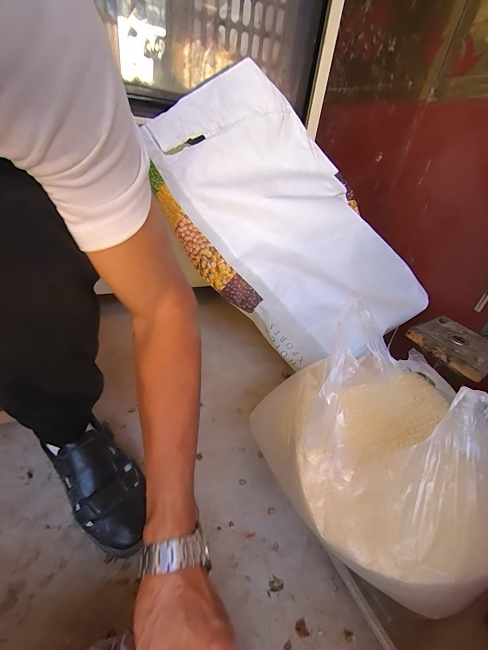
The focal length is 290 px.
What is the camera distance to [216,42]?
64.4 cm

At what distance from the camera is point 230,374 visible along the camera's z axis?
27.47 inches

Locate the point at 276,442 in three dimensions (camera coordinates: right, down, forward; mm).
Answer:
(43, 159, 390)

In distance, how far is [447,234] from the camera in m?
0.85

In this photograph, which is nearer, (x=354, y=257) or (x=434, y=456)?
(x=434, y=456)

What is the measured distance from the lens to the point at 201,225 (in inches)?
23.97

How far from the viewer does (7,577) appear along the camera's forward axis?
360 mm

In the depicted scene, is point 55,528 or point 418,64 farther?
point 418,64

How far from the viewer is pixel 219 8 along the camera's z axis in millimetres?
608

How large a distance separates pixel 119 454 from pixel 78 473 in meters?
0.07

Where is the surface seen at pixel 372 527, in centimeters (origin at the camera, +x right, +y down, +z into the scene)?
(12.1, 19.1, 27.2)

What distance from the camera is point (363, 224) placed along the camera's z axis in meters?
0.64

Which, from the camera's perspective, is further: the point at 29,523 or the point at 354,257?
the point at 354,257

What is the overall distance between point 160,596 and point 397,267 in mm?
687

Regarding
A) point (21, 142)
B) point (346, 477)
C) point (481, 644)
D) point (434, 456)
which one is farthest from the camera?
point (481, 644)

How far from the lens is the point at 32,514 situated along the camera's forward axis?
42.0 centimetres

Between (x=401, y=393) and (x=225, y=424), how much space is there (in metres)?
0.32

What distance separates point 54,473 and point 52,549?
115 mm

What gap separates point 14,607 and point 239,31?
1.07 meters

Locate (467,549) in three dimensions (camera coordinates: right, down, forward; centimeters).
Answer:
(19.4, 19.5, 25.2)

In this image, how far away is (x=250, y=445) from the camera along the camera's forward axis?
55.2 centimetres

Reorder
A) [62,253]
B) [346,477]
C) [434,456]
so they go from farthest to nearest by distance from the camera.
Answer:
[346,477] > [434,456] > [62,253]

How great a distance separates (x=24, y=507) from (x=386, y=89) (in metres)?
1.15
